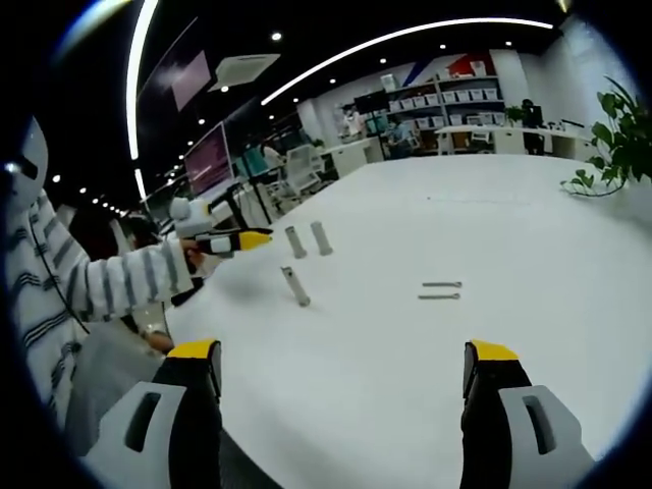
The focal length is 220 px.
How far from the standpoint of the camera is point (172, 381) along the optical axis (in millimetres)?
59

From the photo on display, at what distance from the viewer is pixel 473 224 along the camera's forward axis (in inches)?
13.40

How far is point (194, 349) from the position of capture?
85 millimetres

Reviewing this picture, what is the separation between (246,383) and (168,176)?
615.9cm

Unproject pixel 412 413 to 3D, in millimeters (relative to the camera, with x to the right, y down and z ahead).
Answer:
(64, 138, 136)

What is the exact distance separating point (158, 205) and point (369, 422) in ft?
20.03

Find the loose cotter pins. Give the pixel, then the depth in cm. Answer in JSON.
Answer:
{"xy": [440, 296], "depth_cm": 23.7}

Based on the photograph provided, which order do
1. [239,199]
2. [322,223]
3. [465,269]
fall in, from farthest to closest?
[239,199]
[322,223]
[465,269]

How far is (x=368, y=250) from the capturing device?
381mm

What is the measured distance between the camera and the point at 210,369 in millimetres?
77

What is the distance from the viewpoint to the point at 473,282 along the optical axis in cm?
23.3

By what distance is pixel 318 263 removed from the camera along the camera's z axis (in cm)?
39.7

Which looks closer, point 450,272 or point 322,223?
point 450,272

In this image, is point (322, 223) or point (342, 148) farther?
point (342, 148)

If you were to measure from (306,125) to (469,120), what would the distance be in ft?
14.25

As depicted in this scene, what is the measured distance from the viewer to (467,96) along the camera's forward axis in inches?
119.35

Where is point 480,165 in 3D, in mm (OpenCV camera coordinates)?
(534, -312, 628)

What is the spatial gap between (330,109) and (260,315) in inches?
243.35
